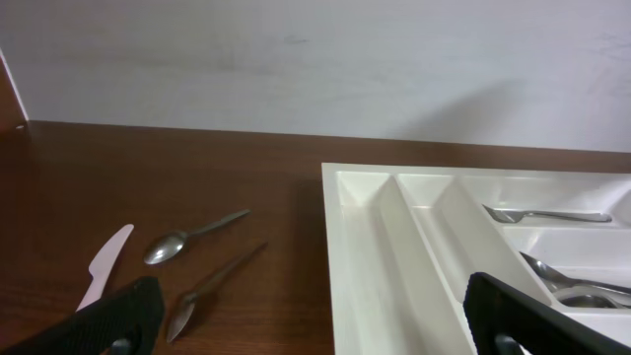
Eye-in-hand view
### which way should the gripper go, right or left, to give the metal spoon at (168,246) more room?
right

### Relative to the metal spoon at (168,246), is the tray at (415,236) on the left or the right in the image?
right

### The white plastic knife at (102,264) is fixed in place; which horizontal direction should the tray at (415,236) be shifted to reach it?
left

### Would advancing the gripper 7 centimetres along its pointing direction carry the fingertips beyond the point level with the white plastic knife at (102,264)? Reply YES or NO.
NO

